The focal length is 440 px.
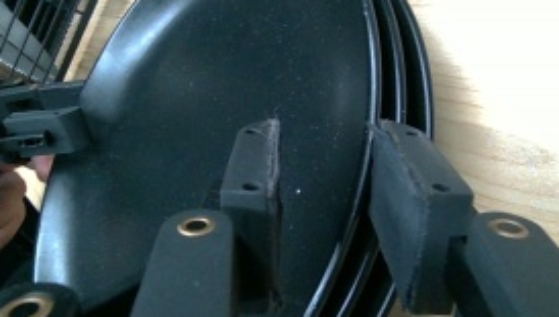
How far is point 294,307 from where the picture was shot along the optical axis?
4.88 inches

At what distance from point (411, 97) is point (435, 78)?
47 mm

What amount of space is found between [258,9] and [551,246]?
0.546 feet

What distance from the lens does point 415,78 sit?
116 mm

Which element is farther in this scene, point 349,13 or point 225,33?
point 225,33

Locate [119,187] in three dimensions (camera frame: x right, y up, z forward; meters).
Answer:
(-0.084, -0.015, 0.235)

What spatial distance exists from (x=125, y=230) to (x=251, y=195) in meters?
0.169

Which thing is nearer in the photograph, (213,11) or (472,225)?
(472,225)

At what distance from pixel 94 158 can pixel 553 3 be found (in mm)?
226

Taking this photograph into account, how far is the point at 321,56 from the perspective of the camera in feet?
0.550

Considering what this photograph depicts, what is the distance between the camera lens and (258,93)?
0.194 metres

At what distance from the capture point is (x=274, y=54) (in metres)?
0.190

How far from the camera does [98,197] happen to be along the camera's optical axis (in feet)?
0.782

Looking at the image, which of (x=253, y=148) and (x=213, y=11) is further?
(x=213, y=11)

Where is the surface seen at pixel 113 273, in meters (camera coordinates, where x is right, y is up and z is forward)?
(-0.081, -0.056, 0.218)

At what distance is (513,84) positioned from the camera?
135mm

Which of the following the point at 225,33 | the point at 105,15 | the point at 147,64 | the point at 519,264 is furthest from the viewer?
the point at 105,15

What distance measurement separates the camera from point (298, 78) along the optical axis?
0.176 metres

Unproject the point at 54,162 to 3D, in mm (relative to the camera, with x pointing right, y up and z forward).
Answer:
(-128, -2, 253)

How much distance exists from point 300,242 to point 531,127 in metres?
0.078

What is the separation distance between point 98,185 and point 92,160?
0.65 inches

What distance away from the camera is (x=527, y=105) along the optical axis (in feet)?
0.428

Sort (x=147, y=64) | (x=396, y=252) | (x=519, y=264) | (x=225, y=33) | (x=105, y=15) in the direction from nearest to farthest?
(x=519, y=264)
(x=396, y=252)
(x=225, y=33)
(x=147, y=64)
(x=105, y=15)
